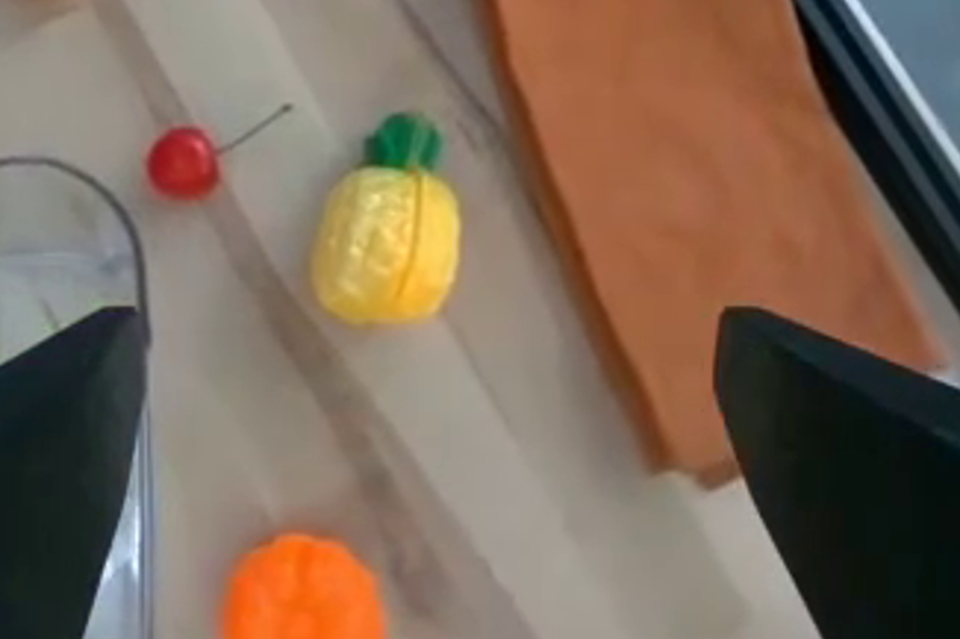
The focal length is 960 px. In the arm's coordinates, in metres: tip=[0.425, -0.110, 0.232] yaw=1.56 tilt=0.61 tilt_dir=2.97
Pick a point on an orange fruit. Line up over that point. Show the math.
Orange fruit: pixel (304, 622)
Where the gripper would land: (328, 400)
Gap right in the image ≈ -0.008 m
Gap up in the image ≈ -0.067 m
Image right, in the arm's axes = (cos(yaw), sin(yaw)) = (cos(1.56), sin(1.56)) = (0.011, 1.000)
Image up, in the arm's axes = (-sin(yaw), cos(yaw)) = (-1.000, 0.011)
Move = gap right × image right + gap up × image up = -0.008 × (0.011, 1.000) + (-0.067) × (-1.000, 0.011) = (0.067, -0.009) m
New position = tip + move = (0.425, -0.110) + (0.067, -0.009) = (0.492, -0.119) m
Length of the move = √(0.067² + (-0.009)²) = 0.068 m
Lined up before moving (within 0.02 m)? 0.068 ≥ 0.02, so no
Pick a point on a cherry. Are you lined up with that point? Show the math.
Cherry: pixel (186, 160)
Where the gripper would land: (328, 400)
Gap right in the image ≈ -0.051 m
Gap up in the image ≈ 0.080 m
Image right, in the arm's axes = (cos(yaw), sin(yaw)) = (cos(1.56), sin(1.56)) = (0.011, 1.000)
Image up, in the arm's axes = (-sin(yaw), cos(yaw)) = (-1.000, 0.011)
Move = gap right × image right + gap up × image up = -0.051 × (0.011, 1.000) + 0.080 × (-1.000, 0.011) = (-0.081, -0.050) m
New position = tip + move = (0.425, -0.110) + (-0.081, -0.050) = (0.344, -0.160) m
Length of the move = √((-0.081)² + (-0.050)²) = 0.095 m
Lined up (within 0.02 m)? 0.095 ≥ 0.02, so no
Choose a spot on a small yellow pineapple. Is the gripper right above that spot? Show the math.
Small yellow pineapple: pixel (393, 242)
Where the gripper would land: (328, 400)
Gap right in the image ≈ 0.018 m
Gap up in the image ≈ 0.049 m
Image right, in the arm's axes = (cos(yaw), sin(yaw)) = (cos(1.56), sin(1.56)) = (0.011, 1.000)
Image up, in the arm's axes = (-sin(yaw), cos(yaw)) = (-1.000, 0.011)
Move = gap right × image right + gap up × image up = 0.018 × (0.011, 1.000) + 0.049 × (-1.000, 0.011) = (-0.049, 0.019) m
New position = tip + move = (0.425, -0.110) + (-0.049, 0.019) = (0.376, -0.091) m
Length of the move = √((-0.049)² + 0.019²) = 0.053 m
Lined up (within 0.02 m)? 0.053 ≥ 0.02, so no
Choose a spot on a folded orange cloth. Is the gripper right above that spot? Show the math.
Folded orange cloth: pixel (681, 133)
Where the gripper would land: (328, 400)
Gap right in the image ≈ 0.135 m
Gap up in the image ≈ 0.099 m
Image right, in the arm's axes = (cos(yaw), sin(yaw)) = (cos(1.56), sin(1.56)) = (0.011, 1.000)
Image up, in the arm's axes = (-sin(yaw), cos(yaw)) = (-1.000, 0.011)
Move = gap right × image right + gap up × image up = 0.135 × (0.011, 1.000) + 0.099 × (-1.000, 0.011) = (-0.098, 0.136) m
New position = tip + move = (0.425, -0.110) + (-0.098, 0.136) = (0.327, 0.026) m
Length of the move = √((-0.098)² + 0.136²) = 0.168 m
Lined up (within 0.02 m)? 0.168 ≥ 0.02, so no
